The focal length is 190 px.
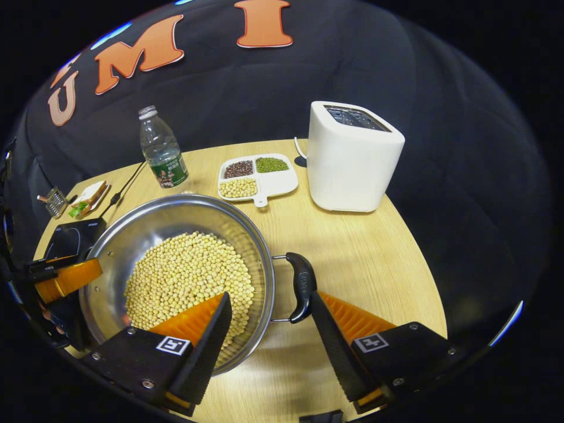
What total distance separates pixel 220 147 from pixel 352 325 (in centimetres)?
59.1

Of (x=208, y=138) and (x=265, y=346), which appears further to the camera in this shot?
(x=208, y=138)

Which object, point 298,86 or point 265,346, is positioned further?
point 298,86

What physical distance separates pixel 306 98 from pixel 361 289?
24.03 inches

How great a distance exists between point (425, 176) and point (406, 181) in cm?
8.6

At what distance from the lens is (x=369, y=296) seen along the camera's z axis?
0.640ft

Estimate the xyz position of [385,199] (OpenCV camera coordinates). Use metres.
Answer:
(0.207, -0.028, 0.335)

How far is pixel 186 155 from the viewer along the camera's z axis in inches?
19.81

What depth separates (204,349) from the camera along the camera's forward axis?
0.066 meters

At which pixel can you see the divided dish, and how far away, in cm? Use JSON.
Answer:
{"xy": [257, 178], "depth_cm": 35.3}

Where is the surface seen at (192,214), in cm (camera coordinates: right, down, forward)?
(-12.3, 0.5, 24.0)

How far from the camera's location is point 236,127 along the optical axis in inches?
22.16

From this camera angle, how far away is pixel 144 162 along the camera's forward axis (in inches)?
19.43

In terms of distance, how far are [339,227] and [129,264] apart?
0.334m

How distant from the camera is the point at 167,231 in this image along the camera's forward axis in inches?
9.73

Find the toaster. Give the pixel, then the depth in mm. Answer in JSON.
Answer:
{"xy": [354, 158], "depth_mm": 230}

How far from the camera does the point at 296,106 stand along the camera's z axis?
0.530 metres

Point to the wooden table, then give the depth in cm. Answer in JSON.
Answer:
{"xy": [362, 258], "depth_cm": 24.0}

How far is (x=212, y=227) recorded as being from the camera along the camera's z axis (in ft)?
0.807

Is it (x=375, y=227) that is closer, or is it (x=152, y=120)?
(x=152, y=120)
